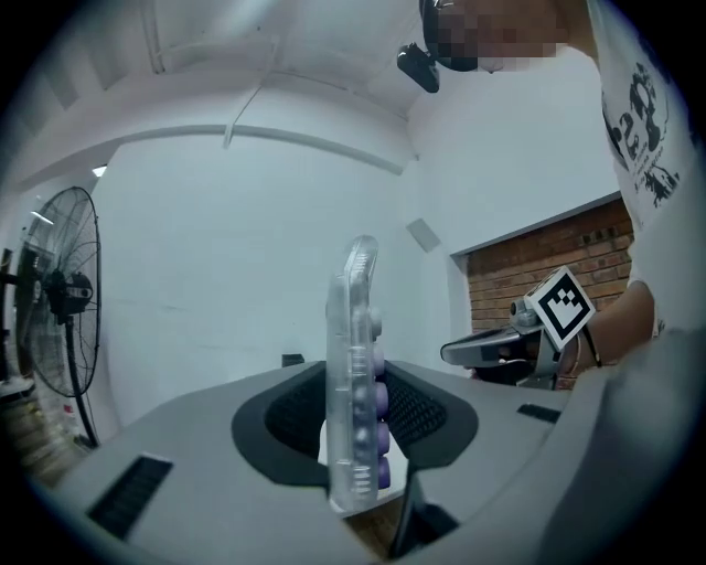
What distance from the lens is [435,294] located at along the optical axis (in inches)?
41.62

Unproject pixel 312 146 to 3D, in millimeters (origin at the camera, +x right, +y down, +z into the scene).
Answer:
(-272, -934, 938)

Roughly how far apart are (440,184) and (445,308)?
922 mm

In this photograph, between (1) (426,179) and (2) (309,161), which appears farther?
(1) (426,179)

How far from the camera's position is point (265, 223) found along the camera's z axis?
2.496 feet

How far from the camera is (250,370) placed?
635 millimetres

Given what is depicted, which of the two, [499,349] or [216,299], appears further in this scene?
[216,299]

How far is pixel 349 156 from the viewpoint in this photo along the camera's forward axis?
1.041 metres

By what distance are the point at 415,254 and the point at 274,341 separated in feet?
3.354

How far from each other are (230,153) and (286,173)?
0.393 m

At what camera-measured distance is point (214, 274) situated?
25.05 inches

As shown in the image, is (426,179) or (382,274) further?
(426,179)

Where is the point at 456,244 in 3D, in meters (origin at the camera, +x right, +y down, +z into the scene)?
(0.686, -0.252, 0.986)

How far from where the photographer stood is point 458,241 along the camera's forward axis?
0.970 meters

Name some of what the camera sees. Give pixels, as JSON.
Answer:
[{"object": "calculator", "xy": [355, 381]}]

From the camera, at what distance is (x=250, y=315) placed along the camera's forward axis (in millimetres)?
679

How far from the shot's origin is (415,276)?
1.091 meters

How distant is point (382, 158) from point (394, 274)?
89.6 cm
